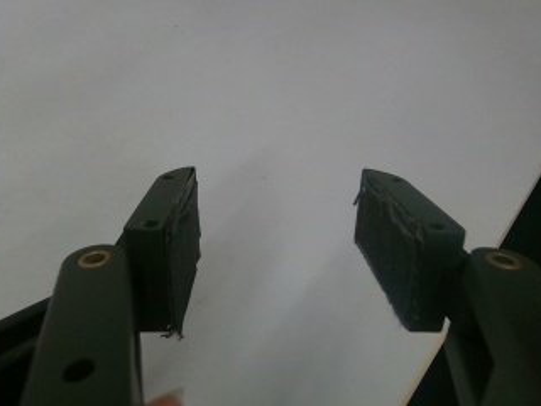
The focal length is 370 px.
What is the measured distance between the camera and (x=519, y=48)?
229mm

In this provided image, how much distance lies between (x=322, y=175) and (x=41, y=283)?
0.391 feet

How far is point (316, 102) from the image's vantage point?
7.04 inches

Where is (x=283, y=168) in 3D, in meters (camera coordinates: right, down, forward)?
(0.005, -0.015, 0.163)

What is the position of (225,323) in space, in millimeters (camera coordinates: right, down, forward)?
(-17, 45, 137)

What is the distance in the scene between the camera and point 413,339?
0.508 feet

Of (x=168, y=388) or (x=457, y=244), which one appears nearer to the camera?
(x=457, y=244)

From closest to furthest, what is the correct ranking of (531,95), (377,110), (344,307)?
(344,307) → (377,110) → (531,95)

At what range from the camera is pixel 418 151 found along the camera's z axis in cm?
18.5

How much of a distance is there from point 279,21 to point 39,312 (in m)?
0.173

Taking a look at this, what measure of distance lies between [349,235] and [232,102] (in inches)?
3.13

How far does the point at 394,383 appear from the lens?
14.7 centimetres

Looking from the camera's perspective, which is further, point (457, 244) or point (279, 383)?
point (279, 383)

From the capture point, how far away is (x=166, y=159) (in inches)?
5.94

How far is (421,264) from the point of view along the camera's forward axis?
0.077m

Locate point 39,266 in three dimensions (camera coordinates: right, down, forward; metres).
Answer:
(-0.082, 0.023, 0.127)

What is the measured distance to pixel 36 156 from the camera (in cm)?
13.8

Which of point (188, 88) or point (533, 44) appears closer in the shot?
point (188, 88)

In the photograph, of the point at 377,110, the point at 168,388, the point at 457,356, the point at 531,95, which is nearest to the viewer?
the point at 457,356

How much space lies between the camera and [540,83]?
224 mm

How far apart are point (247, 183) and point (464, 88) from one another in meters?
0.139

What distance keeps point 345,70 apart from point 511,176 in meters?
0.103

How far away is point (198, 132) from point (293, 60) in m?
0.064
